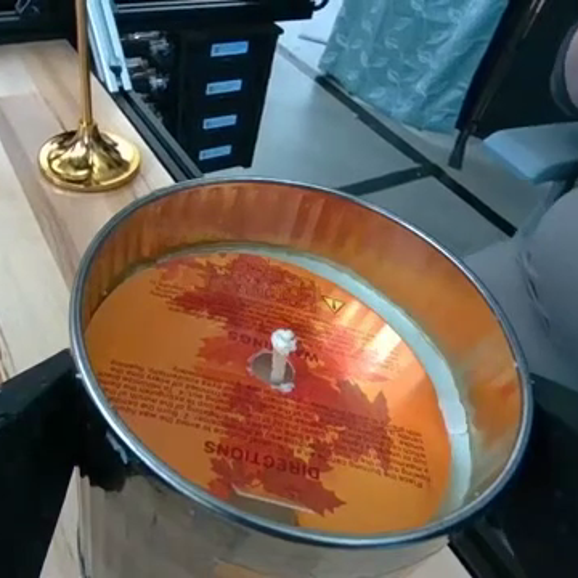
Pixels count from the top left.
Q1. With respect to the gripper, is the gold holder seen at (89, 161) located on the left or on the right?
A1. left

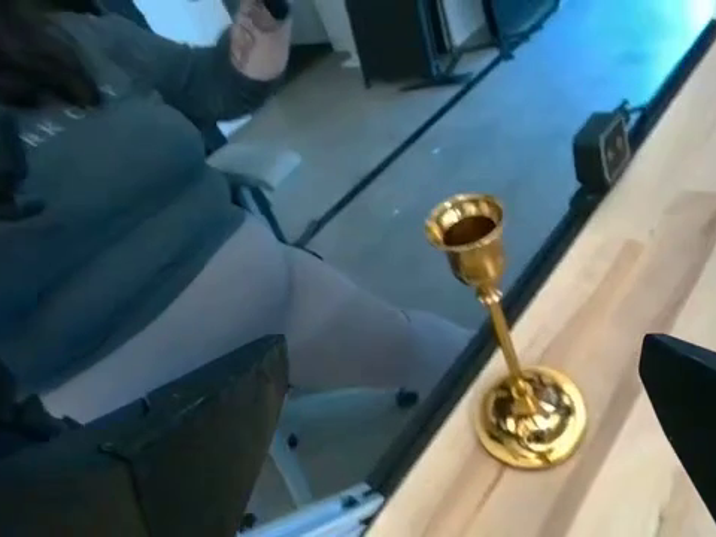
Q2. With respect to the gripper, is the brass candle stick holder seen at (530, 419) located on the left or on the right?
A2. right

